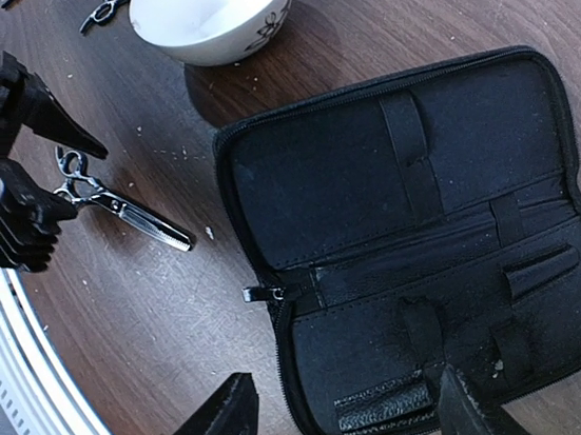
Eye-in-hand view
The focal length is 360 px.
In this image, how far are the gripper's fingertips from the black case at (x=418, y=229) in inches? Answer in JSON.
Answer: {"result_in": 5.0}
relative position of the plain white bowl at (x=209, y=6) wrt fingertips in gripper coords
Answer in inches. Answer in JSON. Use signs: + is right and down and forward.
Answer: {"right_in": -4.3, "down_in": -5.1, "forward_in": 8.7}
